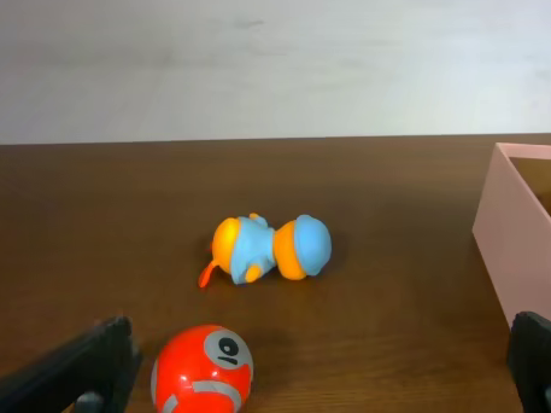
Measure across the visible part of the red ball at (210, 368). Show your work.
True size: about 5.5 cm
Opposite edges: (153, 368), (252, 368)
Apparent size = 252 - 153 = 99 px
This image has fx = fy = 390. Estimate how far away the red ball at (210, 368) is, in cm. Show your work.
Distance = focal length * true size / apparent size = 390 * 5.5 / 99 = 21.7 cm
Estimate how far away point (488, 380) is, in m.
0.270
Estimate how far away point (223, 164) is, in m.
0.541
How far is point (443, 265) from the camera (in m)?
0.373
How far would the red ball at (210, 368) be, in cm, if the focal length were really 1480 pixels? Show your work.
Distance = focal length * true size / apparent size = 1480 * 5.5 / 99 = 82.2 cm
